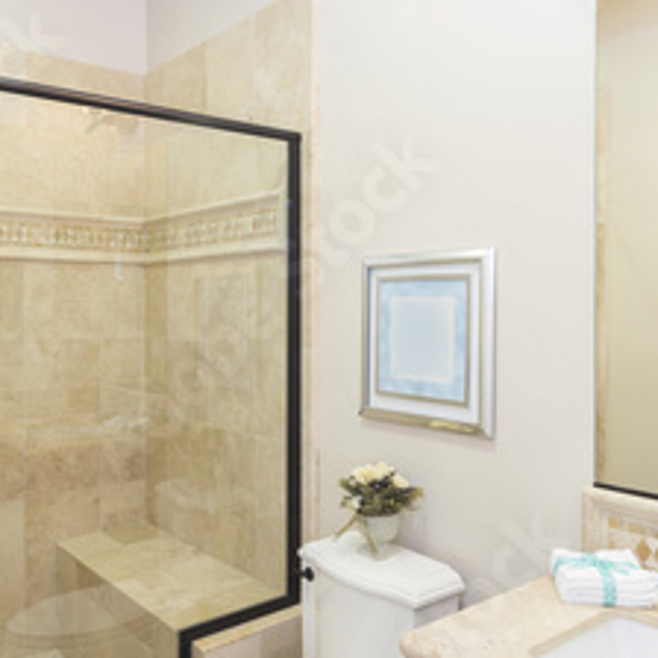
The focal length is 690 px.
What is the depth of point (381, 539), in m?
1.715
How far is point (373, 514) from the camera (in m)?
1.733
